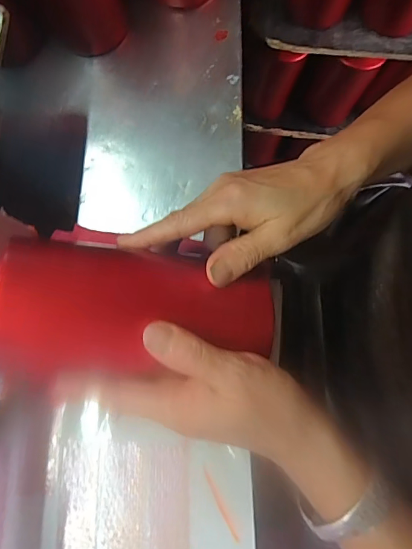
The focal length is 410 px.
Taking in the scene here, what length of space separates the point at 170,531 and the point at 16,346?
213 millimetres

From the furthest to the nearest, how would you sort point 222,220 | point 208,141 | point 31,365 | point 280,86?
point 280,86
point 208,141
point 222,220
point 31,365

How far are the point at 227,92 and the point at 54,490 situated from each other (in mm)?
397

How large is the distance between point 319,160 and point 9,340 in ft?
0.74

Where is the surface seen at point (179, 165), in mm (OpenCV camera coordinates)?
(-28, -114, 397)

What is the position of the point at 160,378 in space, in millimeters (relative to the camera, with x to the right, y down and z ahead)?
(-27, 55, 246)

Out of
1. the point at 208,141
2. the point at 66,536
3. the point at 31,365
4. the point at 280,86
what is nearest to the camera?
the point at 31,365

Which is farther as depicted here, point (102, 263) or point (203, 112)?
point (203, 112)

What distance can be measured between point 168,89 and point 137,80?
0.120ft

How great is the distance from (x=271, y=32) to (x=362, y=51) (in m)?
0.12

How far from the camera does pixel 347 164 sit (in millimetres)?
276

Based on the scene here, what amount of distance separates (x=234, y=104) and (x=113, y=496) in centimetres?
36.8

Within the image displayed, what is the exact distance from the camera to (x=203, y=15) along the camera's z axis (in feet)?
1.36

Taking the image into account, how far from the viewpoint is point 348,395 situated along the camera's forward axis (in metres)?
0.34

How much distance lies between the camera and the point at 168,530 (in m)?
0.35

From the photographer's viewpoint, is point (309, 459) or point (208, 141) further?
point (208, 141)

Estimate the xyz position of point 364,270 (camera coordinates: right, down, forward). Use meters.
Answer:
(0.117, -0.008, 0.316)

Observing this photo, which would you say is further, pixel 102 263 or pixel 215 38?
pixel 215 38

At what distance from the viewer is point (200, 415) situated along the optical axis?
24.3cm

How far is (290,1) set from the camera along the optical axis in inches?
19.55

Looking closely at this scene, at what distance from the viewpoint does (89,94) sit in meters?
0.41

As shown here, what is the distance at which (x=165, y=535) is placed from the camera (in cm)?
35.4

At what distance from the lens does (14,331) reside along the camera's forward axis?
0.755 ft
